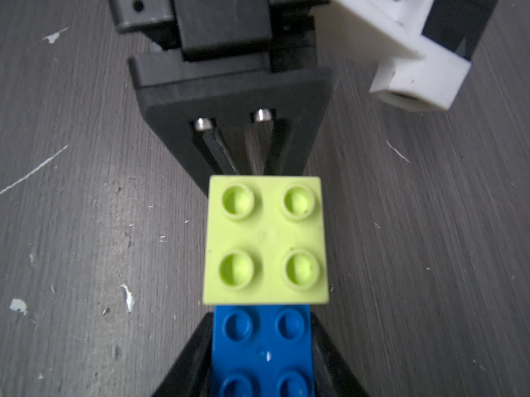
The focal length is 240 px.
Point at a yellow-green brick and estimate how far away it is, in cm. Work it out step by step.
Position in the image: (265, 234)
Edge pixels: (206, 240), (324, 240)
Size in the image = 324 - 206 = 118 px
Real size ≈ 3.4 cm
Distance from the camera = focal length · real size / size in the image = 240 · 3.4 / 118 = 6.9 cm
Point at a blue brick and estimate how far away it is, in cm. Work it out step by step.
Position in the image: (260, 357)
Edge pixels: (212, 350), (311, 350)
Size in the image = 311 - 212 = 99 px
Real size ≈ 3.0 cm
Distance from the camera = focal length · real size / size in the image = 240 · 3.0 / 99 = 7.3 cm
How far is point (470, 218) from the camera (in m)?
0.177
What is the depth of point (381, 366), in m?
0.143
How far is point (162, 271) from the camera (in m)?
0.149
